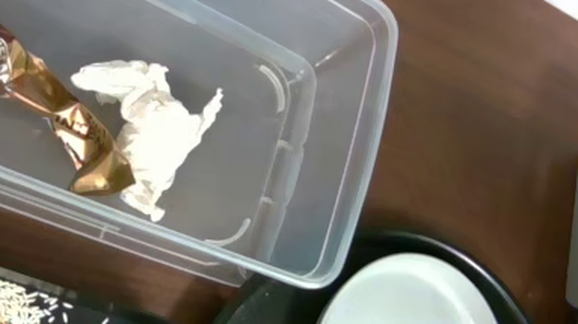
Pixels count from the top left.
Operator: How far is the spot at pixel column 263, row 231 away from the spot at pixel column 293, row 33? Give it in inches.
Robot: approx. 5.8 in
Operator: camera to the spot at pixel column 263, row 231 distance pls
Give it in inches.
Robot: approx. 14.3 in
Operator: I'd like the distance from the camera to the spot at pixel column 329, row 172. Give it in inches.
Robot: approx. 12.5 in
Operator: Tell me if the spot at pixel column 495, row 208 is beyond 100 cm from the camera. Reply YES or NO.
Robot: NO
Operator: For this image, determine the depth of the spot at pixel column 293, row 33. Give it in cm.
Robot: approx. 37.6 cm
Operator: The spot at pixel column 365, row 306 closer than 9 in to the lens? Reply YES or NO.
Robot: NO
